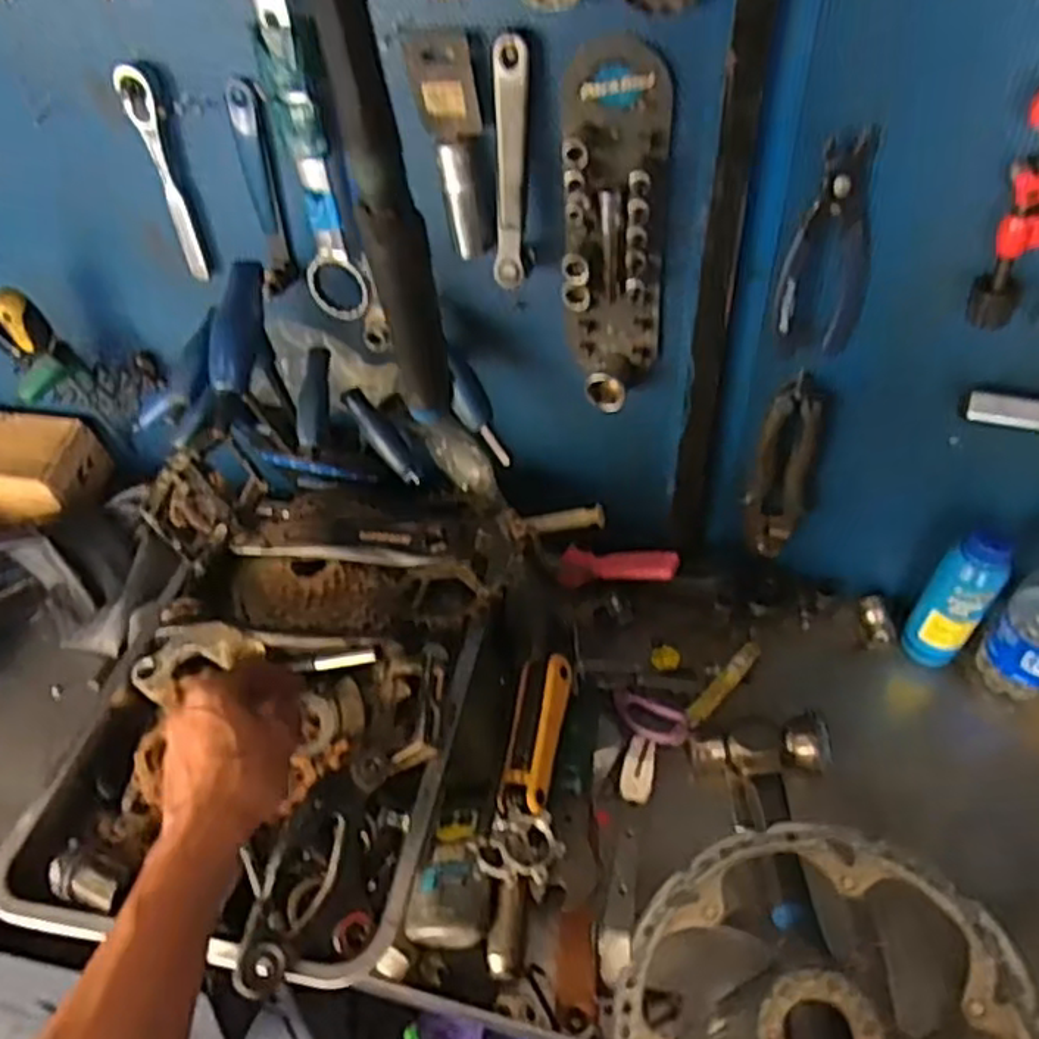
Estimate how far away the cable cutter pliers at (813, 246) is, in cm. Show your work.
Opposite edges: (874, 125), (820, 353)
True size across the line of sight ≈ 15.7 cm
Size in the image = √((874 - 820)² + (353 - 125)²) = 234 px
Focal length ≈ 870 px
Distance = focal length · true size / size in the image = 870 · 15.7 / 234 = 58.4 cm
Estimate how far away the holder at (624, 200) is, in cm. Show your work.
Opposite edges: (615, 35), (615, 413)
True size across the line of sight ≈ 26.6 cm
Size in the image = 413 - 35 = 378 px
Distance = focal length · true size / size in the image = 870 · 26.6 / 378 = 61.2 cm
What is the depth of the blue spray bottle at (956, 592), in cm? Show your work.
Opposite edges: (1001, 538), (915, 663)
True size across the line of sight ≈ 12.8 cm
Size in the image = √((1001 - 915)² + (663 - 538)²) = 152 px
Distance = focal length · true size / size in the image = 870 · 12.8 / 152 = 73.3 cm
